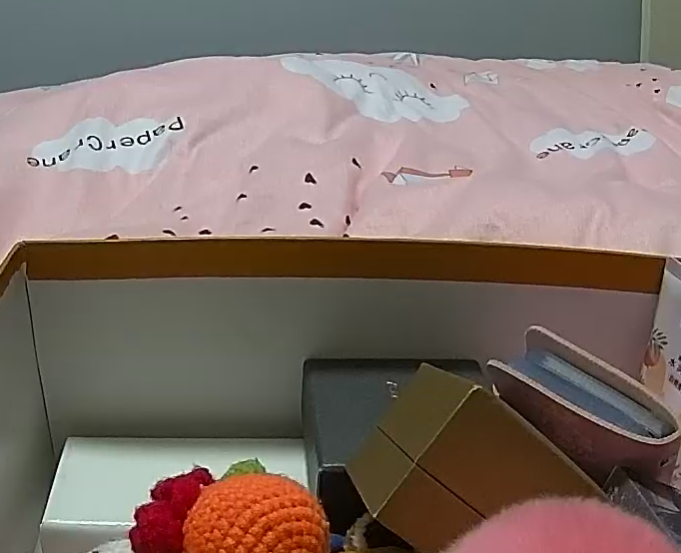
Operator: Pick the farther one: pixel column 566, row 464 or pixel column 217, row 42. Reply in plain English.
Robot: The more distant is pixel column 217, row 42.
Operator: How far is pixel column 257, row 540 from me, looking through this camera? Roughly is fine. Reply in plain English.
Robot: Its depth is about 7 inches.
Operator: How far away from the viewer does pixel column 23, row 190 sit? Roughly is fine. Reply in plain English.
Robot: 25 inches, roughly.
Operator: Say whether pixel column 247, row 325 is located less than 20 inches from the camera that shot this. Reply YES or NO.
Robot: YES
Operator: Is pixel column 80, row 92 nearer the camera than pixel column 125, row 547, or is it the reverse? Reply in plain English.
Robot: Pixel column 125, row 547 is closer to the camera.
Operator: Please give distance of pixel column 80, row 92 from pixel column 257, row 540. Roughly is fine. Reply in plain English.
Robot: Somewhere around 30 inches.
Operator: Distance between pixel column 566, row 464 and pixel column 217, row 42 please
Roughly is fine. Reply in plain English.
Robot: ~79 inches
